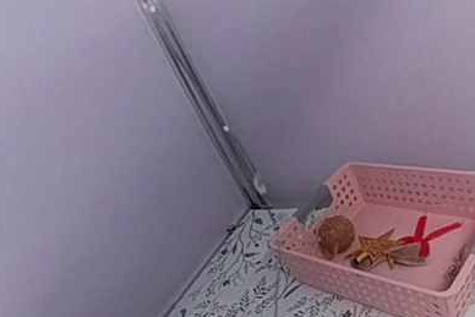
Query: Would a hand coming straight in from the right edge of the frame pass the red ribbon bow at (441, 231)'s horizontal position before reaching the twine ball at (337, 230)'s?
Result: Yes.
Query: Is the red ribbon bow at (441, 231) the wrong answer to 'which is more to the right in this image, the red ribbon bow at (441, 231) or the twine ball at (337, 230)?'
Result: No.
Query: If this image were projected onto a see-through screen, is the pink basket at (381, 197) on the right or left for viewers behind the screen?
Result: Left.
